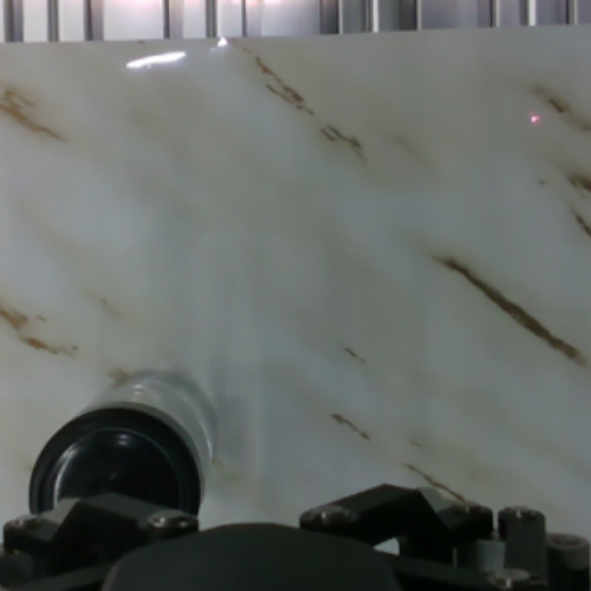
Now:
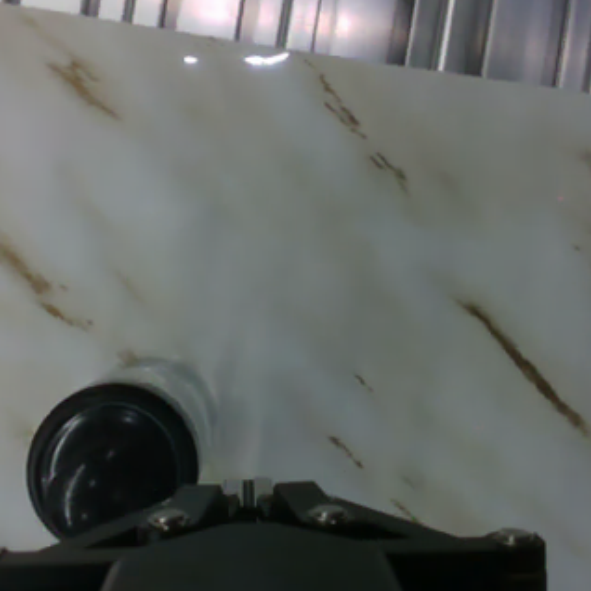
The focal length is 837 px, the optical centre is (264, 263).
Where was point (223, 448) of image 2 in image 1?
[229, 446]
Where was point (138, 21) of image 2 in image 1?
[65, 35]
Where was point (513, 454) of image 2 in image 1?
[515, 397]
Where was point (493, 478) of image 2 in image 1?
[499, 425]
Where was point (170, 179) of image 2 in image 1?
[126, 190]
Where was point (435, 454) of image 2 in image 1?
[439, 412]
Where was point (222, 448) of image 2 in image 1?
[227, 447]
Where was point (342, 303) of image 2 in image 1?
[320, 281]
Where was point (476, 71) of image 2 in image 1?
[411, 19]
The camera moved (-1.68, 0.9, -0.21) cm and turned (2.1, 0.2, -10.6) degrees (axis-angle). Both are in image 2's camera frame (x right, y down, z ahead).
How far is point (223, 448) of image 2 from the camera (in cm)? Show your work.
In image 1: (229, 446)
Lens distortion: small
Without the rotation = (229, 446) rotated by (-2.1, -0.2, 10.6) degrees = (190, 468)
Parallax in x = 190 − 223 = -33 px
Pixels from centre = 190 − 264 = -74 px
Depth = (focal length × move right − pixels from centre × move ahead) / parallax = (837 × (-1.68) − (-74) × (-0.21)) / (-33) = (-1406.16 − 15.54) / (-33) = -1421.7 / (-33) = 43.1 cm
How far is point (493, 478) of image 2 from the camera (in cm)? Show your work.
In image 1: (499, 425)
Lens distortion: small
Without the rotation = (499, 425) rotated by (-2.1, -0.2, 10.6) degrees = (461, 497)
Parallax in x = 461 − 493 = -32 px
Pixels from centre = 461 − 264 = 197 px
Depth = (focal length × move right − pixels from centre × move ahead) / parallax = (837 × (-1.68) − 197 × (-0.21)) / (-32) = (-1406.16 − (-41.37)) / (-32) = -1364.79 / (-32) = 42.6 cm
